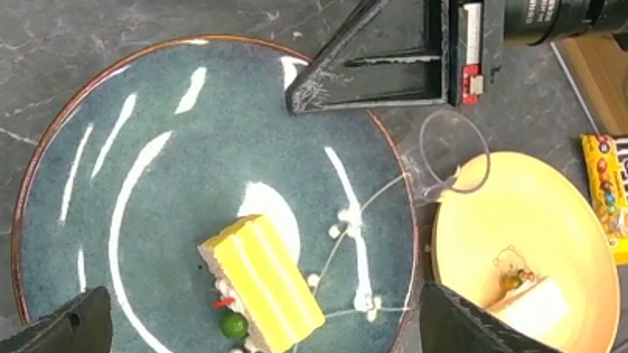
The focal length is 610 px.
Operator: For grasp planning: is the width of the cake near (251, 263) less than 2 cm? Write 1 for yes and 0 for no.
Robot: 0
Operator: which direction does the cake need to be dragged to reach the candy packet, right or left?
Robot: right
Operator: Is the candy packet farther from the camera or closer to it than the plate near (177, 143)?
Robot: farther
Operator: in terms of distance from the camera, is the candy packet farther or closer than the cake?
Robot: farther
Operator: Which way must the plate near (177, 143) move to reach the candy packet, left or right?
Robot: right
Operator: Toward the cake, does the candy packet need to move up or down in the image?
Robot: down
